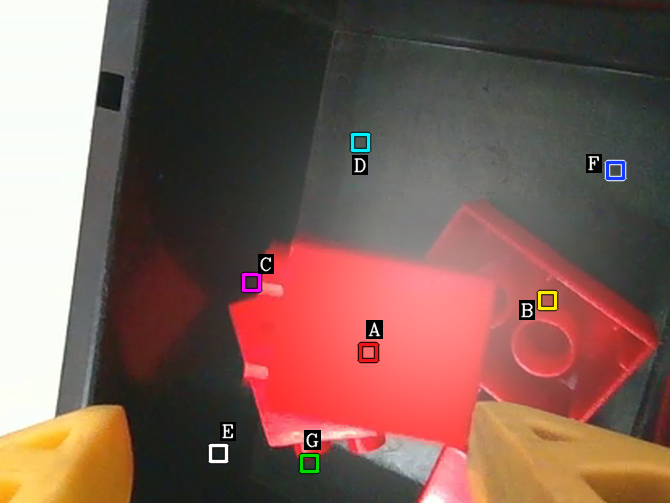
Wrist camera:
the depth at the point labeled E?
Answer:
Maybe 7.5 inches.
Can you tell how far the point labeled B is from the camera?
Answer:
It's 5.6 inches away.
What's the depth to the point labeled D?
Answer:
Its depth is about 7.0 inches.
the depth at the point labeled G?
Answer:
Approximately 7.9 inches.
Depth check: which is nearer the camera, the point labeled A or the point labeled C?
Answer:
I'd say the point labeled A.
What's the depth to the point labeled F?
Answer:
I'd estimate 6.0 inches.
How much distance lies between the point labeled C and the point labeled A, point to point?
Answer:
Just about 2.7 inches.
